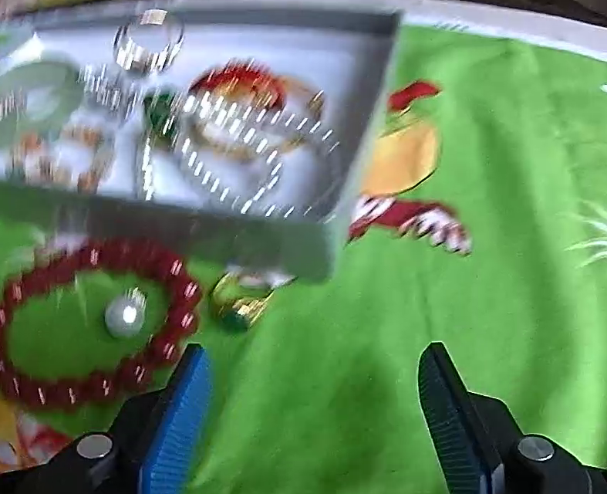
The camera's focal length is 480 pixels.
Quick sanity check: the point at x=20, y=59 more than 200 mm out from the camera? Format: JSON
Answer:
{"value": true}
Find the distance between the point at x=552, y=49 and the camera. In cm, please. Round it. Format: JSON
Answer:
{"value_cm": 28}
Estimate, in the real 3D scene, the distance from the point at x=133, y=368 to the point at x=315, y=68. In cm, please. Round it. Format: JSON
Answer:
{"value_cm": 19}
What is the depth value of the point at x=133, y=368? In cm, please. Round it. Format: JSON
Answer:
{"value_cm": 14}
